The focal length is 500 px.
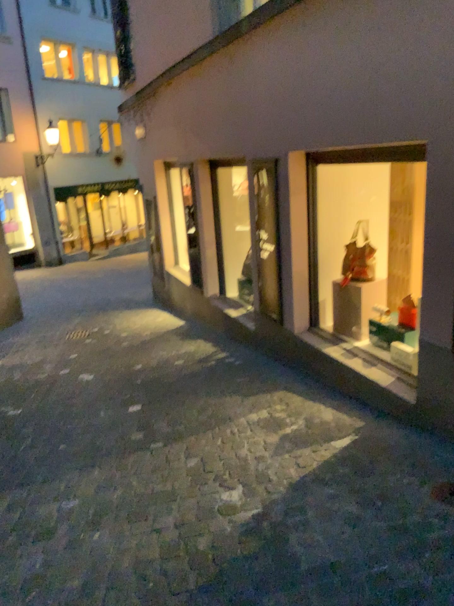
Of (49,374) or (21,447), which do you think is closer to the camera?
(21,447)

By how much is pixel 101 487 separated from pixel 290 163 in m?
2.68

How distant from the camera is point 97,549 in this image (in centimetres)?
214

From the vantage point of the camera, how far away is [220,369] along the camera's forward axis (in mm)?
4504

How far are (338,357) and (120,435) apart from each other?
1.66 meters

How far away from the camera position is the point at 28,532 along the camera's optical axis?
91.5 inches

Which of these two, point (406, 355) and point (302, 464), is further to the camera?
point (406, 355)

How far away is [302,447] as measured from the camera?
113 inches

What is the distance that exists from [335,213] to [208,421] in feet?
6.63

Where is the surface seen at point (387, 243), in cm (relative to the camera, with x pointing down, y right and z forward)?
(-46, 143, 446)

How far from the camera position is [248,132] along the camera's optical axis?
14.8 feet

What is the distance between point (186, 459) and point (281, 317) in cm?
187

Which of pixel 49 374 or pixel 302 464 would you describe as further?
pixel 49 374

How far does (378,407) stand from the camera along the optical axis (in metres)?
3.25

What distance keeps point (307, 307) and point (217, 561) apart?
262 cm

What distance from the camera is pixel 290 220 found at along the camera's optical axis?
4.09 meters

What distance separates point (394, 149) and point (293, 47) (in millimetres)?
1292

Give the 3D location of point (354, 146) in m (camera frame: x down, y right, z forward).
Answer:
(-0.93, 0.80, 3.13)

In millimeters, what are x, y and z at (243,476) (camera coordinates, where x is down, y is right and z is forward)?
(934, 92, 2625)

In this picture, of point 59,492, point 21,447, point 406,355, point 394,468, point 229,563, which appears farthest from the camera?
point 406,355

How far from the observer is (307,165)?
12.8ft

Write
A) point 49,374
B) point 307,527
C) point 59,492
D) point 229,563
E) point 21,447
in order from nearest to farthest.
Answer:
point 229,563
point 307,527
point 59,492
point 21,447
point 49,374

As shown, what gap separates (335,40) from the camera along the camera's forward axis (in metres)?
3.16
